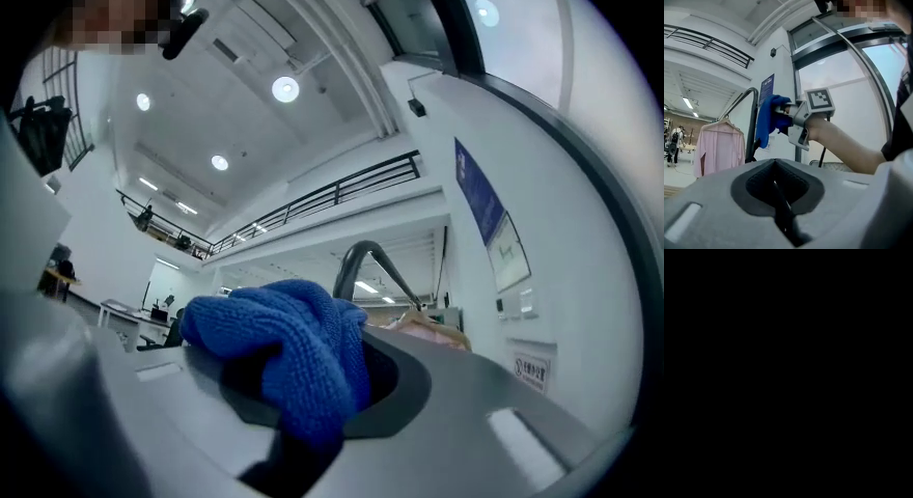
What distance is the cloth at column 767, row 121 from the camera at? Report lengths in millimeters.

approximately 201 millimetres

Could you figure out which of pixel column 724, row 74 and the pole at column 749, row 146 is farther away?

pixel column 724, row 74

Can you tell me which is farther away, pixel column 723, row 74 or pixel column 817, row 160?

pixel column 723, row 74

What distance separates pixel column 730, row 137 from the camera? Report lengths in millimeters.

approximately 675 millimetres

How far away from the viewer does pixel column 724, row 85 sit? Report lengths in millimeters.

approximately 1184 millimetres

how far away is the cloth at column 767, row 121 from the pole at column 749, row 146
Report lengths in millimeters.

approximately 107 millimetres

In three-dimensional space, how far apart are pixel column 724, row 74 and pixel column 733, row 115? Report lengths in millimeters.

approximately 1245 millimetres

What depth would a depth sensor at the camera report for pixel column 733, row 115? Report lengths in millimeters.

approximately 1930 millimetres

